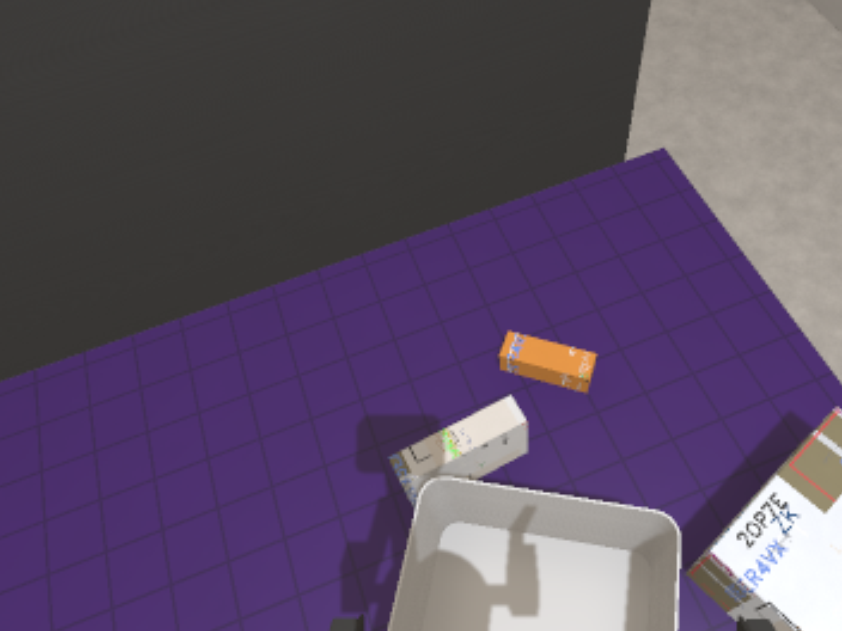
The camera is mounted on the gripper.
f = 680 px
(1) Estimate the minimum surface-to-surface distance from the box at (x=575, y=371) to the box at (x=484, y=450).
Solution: 0.050 m
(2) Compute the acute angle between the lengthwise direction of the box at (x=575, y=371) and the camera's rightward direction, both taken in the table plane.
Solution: 21 deg
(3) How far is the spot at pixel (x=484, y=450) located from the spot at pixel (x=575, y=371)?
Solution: 0.112 m
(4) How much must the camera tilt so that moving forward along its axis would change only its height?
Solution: 32 deg
